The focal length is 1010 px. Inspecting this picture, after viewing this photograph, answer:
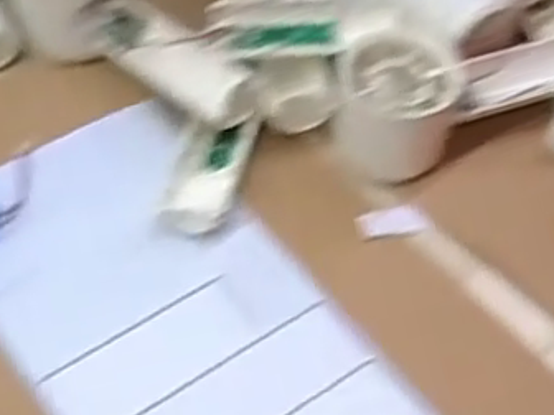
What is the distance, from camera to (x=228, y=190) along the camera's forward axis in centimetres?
46.9

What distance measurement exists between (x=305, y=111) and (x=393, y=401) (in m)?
0.149

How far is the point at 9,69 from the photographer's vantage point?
1.736ft

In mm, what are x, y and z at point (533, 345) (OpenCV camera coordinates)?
(115, 61, 448)

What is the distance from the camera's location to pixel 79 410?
1.365 feet

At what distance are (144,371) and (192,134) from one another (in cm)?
12.7

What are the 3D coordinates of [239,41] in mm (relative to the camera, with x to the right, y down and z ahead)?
(-18, -82, 503)

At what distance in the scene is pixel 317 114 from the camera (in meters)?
0.493

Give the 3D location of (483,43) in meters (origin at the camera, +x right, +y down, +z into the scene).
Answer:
(0.106, -0.084, 0.519)

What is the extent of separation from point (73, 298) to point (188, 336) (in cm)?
5.5

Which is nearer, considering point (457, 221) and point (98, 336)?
point (98, 336)

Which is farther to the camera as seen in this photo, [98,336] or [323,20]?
[323,20]

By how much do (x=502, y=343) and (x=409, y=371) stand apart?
0.045m

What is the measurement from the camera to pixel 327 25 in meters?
0.518

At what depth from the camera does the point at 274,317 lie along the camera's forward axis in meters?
0.447

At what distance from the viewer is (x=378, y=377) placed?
0.428m

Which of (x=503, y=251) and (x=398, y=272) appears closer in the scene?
(x=398, y=272)

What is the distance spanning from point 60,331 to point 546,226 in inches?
9.94

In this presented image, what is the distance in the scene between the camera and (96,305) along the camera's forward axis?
44.8 cm

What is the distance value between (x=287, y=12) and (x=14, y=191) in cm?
15.7

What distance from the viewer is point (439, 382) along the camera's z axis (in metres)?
0.428
